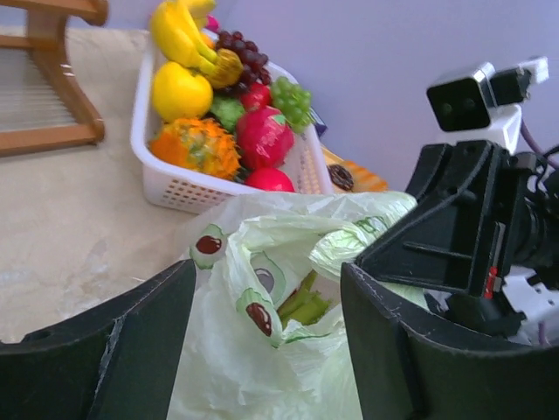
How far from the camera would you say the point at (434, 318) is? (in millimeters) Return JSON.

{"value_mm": 88}

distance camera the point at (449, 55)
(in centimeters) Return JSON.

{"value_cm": 63}

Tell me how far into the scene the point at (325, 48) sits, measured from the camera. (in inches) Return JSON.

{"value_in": 29}

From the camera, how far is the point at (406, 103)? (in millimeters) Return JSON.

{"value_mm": 697}

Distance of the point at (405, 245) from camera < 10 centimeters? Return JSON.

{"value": false}

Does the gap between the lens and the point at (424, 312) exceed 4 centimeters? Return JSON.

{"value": true}

